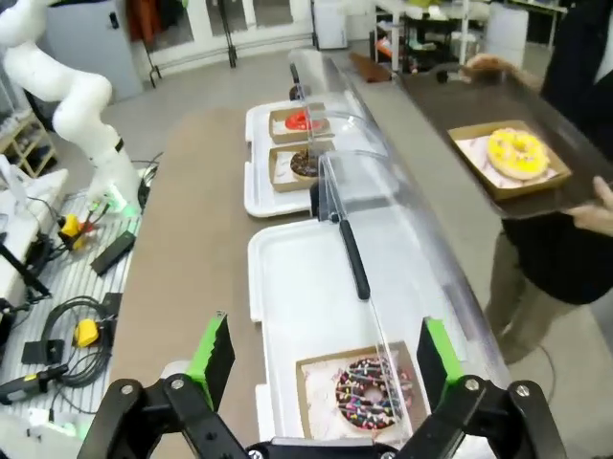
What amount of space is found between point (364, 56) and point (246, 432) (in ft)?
11.912

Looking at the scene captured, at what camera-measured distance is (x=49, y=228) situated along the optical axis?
954 mm

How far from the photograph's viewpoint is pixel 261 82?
3126 millimetres

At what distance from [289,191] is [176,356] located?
376 millimetres

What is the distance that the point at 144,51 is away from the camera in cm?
344.4

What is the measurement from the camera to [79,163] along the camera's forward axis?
271.8cm

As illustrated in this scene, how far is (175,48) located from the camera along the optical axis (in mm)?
3558

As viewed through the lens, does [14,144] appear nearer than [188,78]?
Yes

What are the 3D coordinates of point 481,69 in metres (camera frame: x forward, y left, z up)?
(0.511, -0.308, 0.299)

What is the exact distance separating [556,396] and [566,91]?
126.3 cm

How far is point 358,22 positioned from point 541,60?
8.099ft

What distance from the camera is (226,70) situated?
352.2cm

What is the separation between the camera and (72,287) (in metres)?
0.785

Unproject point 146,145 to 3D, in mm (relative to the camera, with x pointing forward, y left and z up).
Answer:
(2594, 1336, 761)

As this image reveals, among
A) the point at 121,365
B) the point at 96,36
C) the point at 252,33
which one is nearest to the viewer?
the point at 121,365

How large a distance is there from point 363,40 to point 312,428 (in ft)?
14.170

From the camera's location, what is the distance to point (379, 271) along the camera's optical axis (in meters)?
0.528

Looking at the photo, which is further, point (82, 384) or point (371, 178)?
point (82, 384)

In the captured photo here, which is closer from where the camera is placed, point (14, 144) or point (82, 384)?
point (82, 384)

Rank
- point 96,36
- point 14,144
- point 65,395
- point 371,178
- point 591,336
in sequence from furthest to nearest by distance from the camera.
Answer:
point 96,36 → point 14,144 → point 591,336 → point 65,395 → point 371,178

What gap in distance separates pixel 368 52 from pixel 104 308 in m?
3.836

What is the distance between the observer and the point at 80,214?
97.4 cm

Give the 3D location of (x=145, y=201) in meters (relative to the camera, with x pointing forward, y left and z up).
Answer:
(0.943, 0.478, 0.107)
